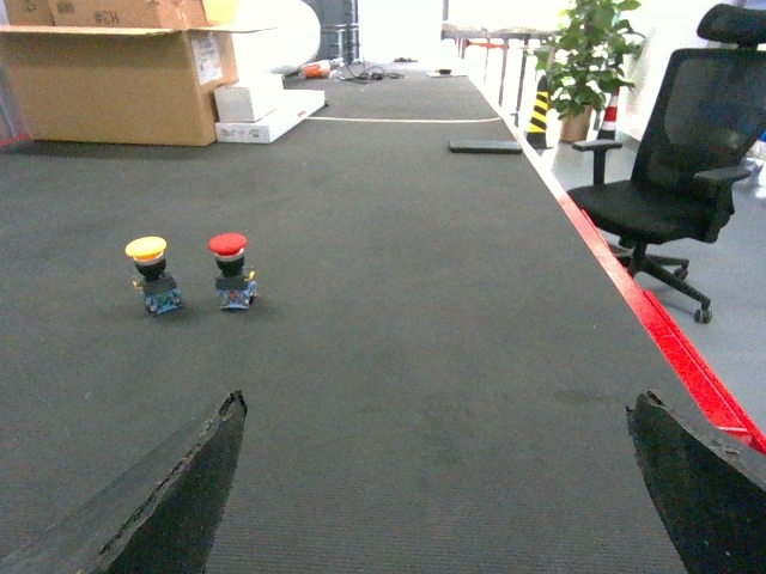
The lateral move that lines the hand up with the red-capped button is 7.2 inches to the left.
